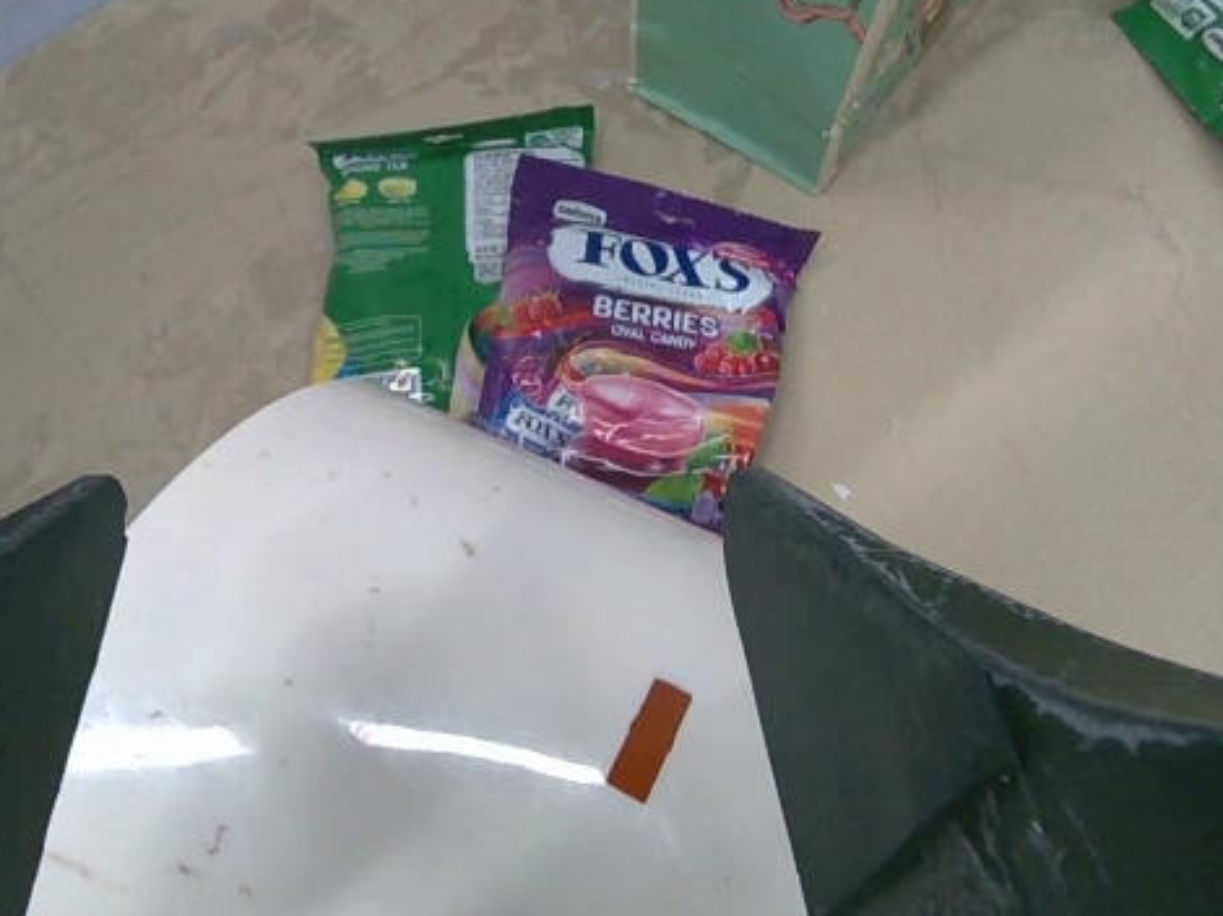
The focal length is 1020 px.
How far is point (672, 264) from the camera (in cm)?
44.3
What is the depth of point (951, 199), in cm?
46.8
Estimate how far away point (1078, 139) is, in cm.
47.0
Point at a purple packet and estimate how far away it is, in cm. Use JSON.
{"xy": [633, 368], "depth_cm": 41.7}
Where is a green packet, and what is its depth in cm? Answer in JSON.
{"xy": [420, 199], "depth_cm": 48.1}
